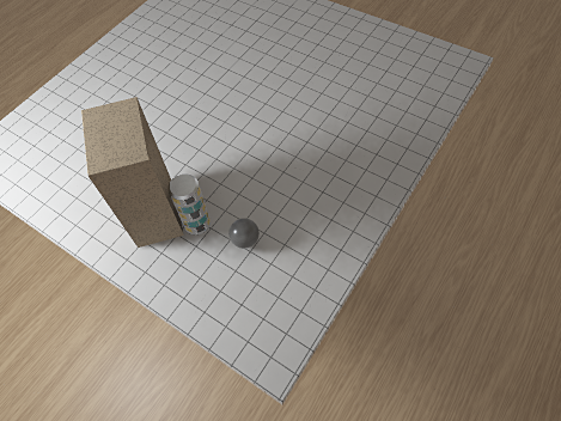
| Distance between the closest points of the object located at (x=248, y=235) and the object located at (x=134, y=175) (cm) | 9 |
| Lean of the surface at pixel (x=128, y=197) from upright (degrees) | 0 |
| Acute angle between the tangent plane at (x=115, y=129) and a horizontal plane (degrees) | 0 |
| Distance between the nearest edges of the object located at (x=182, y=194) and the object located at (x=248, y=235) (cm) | 5 |
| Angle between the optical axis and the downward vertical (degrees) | 31 |
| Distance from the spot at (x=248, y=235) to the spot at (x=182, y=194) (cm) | 14 |
